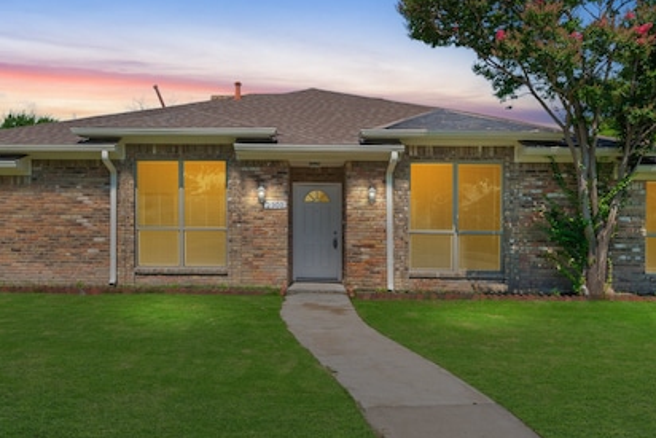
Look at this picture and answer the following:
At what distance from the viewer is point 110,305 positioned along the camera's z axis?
1142 centimetres

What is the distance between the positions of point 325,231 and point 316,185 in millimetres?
1066

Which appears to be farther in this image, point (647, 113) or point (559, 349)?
point (647, 113)

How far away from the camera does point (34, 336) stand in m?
8.56

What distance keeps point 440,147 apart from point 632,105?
145 inches

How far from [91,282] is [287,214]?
449 cm

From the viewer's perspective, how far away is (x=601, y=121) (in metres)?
12.8

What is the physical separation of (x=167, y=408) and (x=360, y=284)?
26.9ft

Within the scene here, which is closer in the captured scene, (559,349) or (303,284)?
(559,349)

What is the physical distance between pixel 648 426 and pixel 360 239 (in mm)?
8380

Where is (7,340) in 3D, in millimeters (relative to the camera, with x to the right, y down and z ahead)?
(-4283, 1615, 8307)

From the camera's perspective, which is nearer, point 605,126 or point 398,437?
point 398,437

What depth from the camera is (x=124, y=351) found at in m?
7.80

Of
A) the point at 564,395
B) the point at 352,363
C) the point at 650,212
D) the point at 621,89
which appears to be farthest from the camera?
the point at 650,212

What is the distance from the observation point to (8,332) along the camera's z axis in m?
8.84

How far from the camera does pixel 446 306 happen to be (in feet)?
39.4

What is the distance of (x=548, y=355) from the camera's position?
7999mm

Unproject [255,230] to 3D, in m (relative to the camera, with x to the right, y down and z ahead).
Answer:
(-1.54, 0.23, 13.33)

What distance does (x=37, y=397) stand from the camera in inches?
227

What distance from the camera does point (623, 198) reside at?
13367 millimetres

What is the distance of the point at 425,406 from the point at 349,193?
7.85 meters

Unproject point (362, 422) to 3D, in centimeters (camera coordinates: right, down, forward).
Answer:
(28, 168, 534)

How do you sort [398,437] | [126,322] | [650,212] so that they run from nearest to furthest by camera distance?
[398,437] → [126,322] → [650,212]
